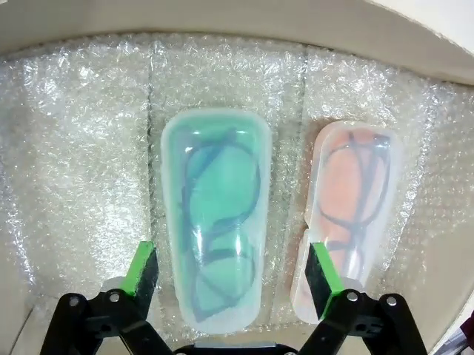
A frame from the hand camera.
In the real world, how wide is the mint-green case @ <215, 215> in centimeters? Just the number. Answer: 6.7
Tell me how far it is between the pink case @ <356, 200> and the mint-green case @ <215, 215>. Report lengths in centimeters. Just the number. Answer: 9.5
